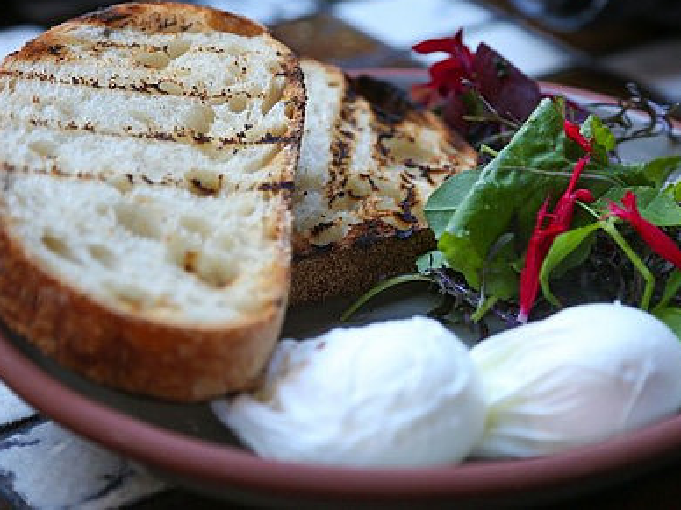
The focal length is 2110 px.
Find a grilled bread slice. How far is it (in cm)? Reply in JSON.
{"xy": [137, 195], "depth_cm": 63.5}
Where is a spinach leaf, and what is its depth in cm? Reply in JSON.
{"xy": [508, 191], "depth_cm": 65.6}
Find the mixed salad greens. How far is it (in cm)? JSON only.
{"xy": [578, 204], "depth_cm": 65.6}
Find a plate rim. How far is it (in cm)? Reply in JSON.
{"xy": [409, 482], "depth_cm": 54.9}
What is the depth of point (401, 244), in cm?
68.6
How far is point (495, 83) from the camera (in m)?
0.76
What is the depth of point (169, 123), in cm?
67.7
